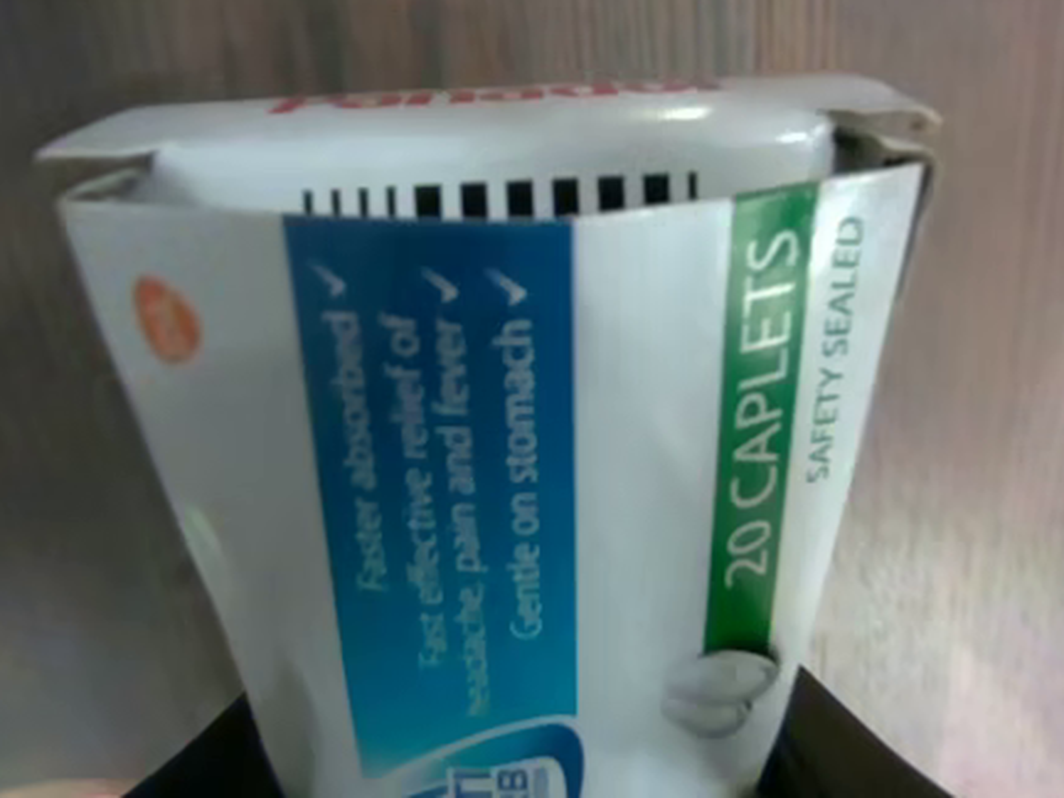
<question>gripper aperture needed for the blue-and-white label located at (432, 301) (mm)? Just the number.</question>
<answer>16</answer>
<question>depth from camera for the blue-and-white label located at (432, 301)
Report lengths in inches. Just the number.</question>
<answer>1.8</answer>
